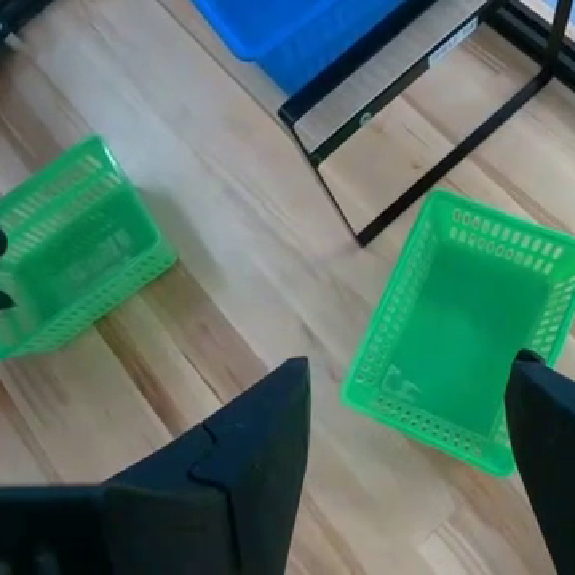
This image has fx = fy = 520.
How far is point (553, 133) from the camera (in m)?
0.403
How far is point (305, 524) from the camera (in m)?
0.362
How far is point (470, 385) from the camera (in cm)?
36.7
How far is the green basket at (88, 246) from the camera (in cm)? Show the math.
Physical size ≈ 11.9 cm
Edges: (6, 195), (95, 320)
Size in pixels = √((95 - 6)² + (320 - 195)²) = 153 px
Distance = focal length · physical size / size in pixels = 520 · 11.9 / 153 = 40.4 cm
